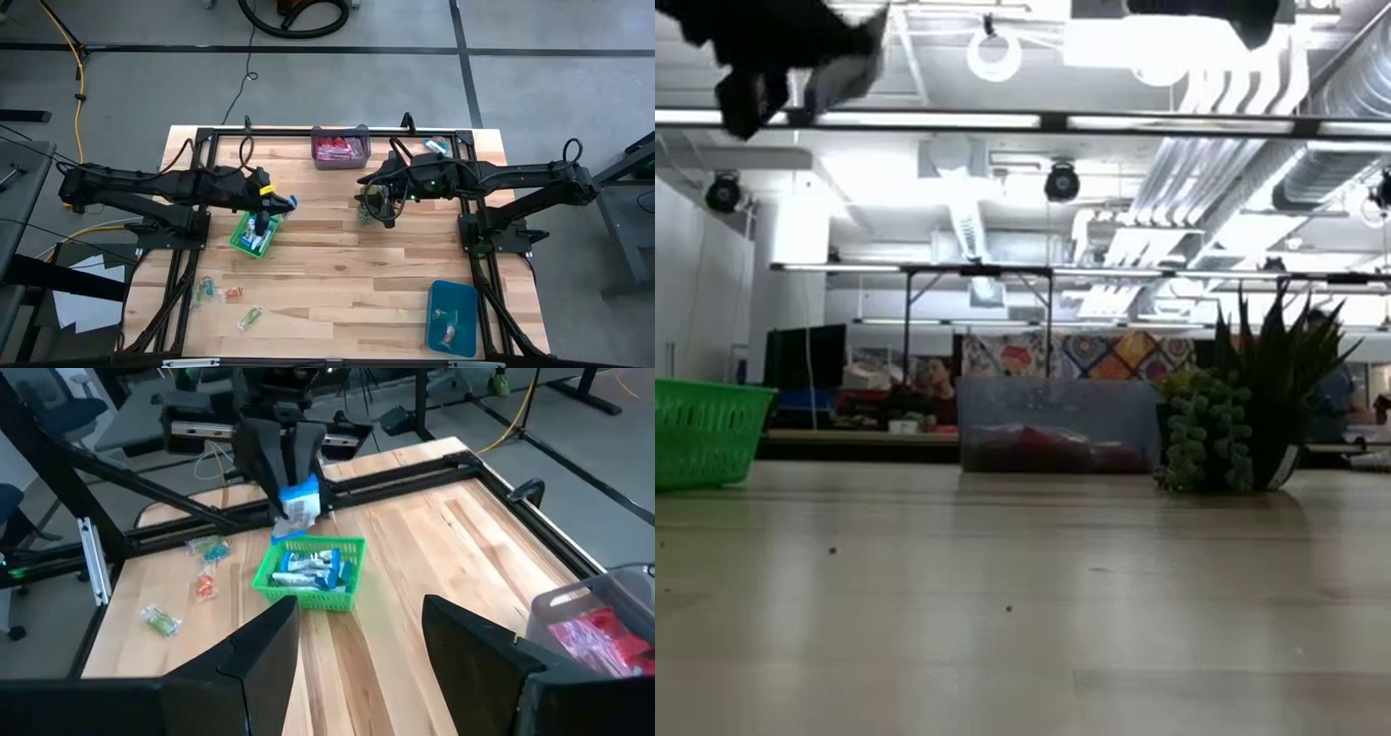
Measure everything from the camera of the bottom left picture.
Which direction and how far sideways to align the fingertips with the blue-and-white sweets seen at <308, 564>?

49 mm to the left

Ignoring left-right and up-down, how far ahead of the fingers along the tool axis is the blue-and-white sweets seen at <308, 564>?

362 mm

